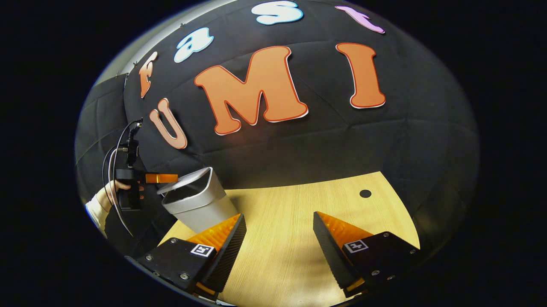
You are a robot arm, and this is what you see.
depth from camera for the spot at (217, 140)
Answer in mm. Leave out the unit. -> 538
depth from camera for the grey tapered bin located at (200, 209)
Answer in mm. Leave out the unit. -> 354
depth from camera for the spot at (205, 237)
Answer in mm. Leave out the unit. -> 90
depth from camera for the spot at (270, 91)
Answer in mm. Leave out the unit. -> 399
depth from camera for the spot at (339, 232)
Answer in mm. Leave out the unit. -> 92
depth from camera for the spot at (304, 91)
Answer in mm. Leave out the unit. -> 389
